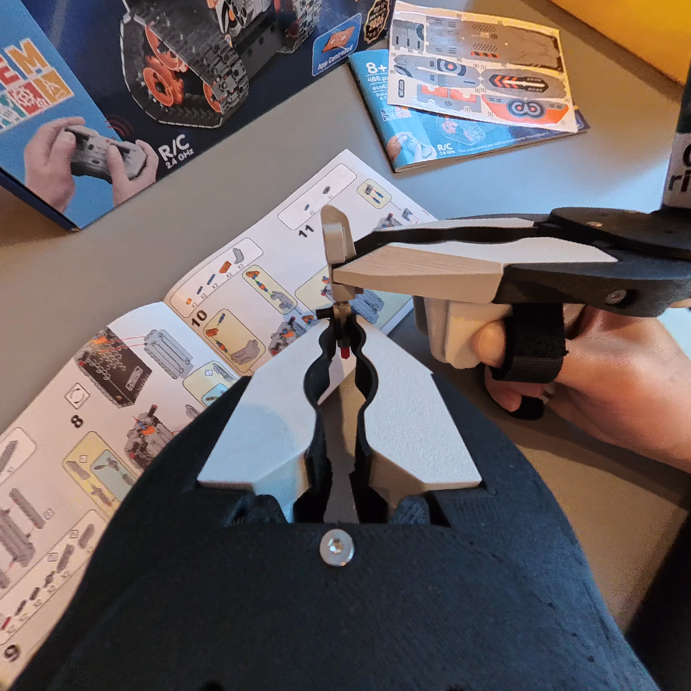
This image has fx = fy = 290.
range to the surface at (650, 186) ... 25 cm
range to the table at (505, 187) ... 24 cm
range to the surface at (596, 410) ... 14 cm
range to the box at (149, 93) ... 17 cm
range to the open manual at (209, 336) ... 19 cm
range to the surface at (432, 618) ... 4 cm
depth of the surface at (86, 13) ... 13 cm
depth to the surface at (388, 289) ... 12 cm
